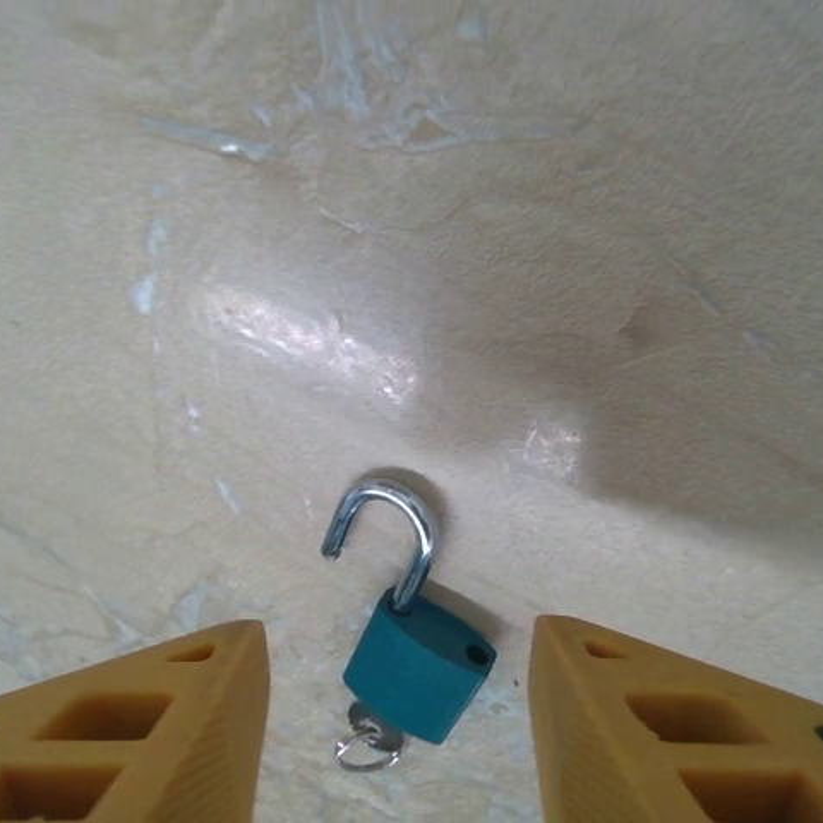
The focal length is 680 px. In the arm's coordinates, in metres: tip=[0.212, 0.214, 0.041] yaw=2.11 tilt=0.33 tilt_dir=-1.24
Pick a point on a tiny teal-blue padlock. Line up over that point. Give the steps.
Tiny teal-blue padlock: pixel (417, 659)
Going straight down, the gripper lands at: (462, 523)
Gap right in the picture ≈ -0.005 m
Gap up in the picture ≈ -0.025 m
Picture right, in the arm's axes = (cos(yaw), sin(yaw)) = (cos(2.11), sin(2.11)) = (-0.513, 0.858)
Picture up, in the arm's axes = (-sin(yaw), cos(yaw)) = (-0.858, -0.513)
Move = gap right · picture right + gap up · picture up = -0.005 · (-0.513, 0.858) + (-0.025) · (-0.858, -0.513) = (0.024, 0.009) m
New position = tip + move = (0.212, 0.214) + (0.024, 0.009) = (0.236, 0.223) m
Length of the move = √(0.024² + 0.009²) = 0.026 m
Lined up before moving (within 0.02 m)? 0.026 ≥ 0.02, so no
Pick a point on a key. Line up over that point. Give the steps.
Key: pixel (367, 732)
Going straight down, the gripper lands at: (462, 523)
Gap right in the picture ≈ -0.021 m
Gap up in the picture ≈ -0.062 m
Picture right, in the arm's axes = (cos(yaw), sin(yaw)) = (cos(2.11), sin(2.11)) = (-0.513, 0.858)
Picture up, in the arm's axes = (-sin(yaw), cos(yaw)) = (-0.858, -0.513)
Move = gap right · picture right + gap up · picture up = -0.021 · (-0.513, 0.858) + (-0.062) · (-0.858, -0.513) = (0.064, 0.014) m
New position = tip + move = (0.212, 0.214) + (0.064, 0.014) = (0.276, 0.228) m
Length of the move = √(0.064² + 0.014²) = 0.066 m
Lined up before moving (within 0.02 m)? 0.066 ≥ 0.02, so no
